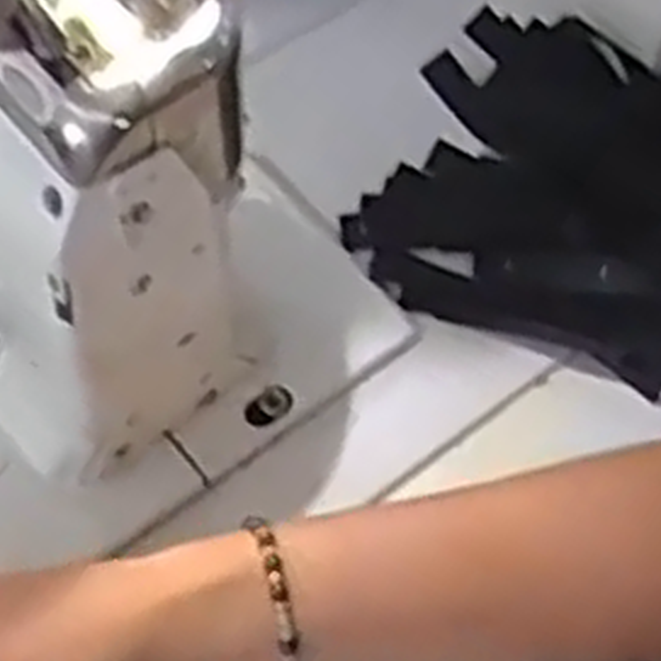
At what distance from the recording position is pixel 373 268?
0.506m

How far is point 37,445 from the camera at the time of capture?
1.495 ft

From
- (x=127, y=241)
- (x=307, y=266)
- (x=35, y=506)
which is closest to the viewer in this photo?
(x=127, y=241)

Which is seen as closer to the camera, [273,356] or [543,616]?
[543,616]

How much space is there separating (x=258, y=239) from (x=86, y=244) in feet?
0.515

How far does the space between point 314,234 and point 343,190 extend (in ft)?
0.072

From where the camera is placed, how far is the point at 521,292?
491 millimetres

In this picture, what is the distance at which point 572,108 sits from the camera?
0.530m

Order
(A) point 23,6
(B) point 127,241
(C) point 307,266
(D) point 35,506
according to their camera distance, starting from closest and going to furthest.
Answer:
(A) point 23,6 → (B) point 127,241 → (D) point 35,506 → (C) point 307,266

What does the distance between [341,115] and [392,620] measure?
0.791 feet

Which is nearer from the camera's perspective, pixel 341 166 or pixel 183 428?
pixel 183 428

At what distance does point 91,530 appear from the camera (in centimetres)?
44.2

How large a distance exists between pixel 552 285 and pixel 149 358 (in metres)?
0.156

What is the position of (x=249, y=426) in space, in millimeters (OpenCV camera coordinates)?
(-28, 33, 467)

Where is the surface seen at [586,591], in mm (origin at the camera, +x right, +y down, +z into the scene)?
(72, 73, 372)

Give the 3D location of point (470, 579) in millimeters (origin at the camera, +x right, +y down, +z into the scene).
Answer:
(39, 69, 370)

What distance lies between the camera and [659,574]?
1.216 feet

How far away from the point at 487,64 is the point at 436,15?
0.111 feet

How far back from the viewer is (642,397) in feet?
1.605

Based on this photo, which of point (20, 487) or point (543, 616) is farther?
point (20, 487)

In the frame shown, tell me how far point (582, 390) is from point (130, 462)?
0.166m

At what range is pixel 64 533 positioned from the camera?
0.444m

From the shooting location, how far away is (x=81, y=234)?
350mm
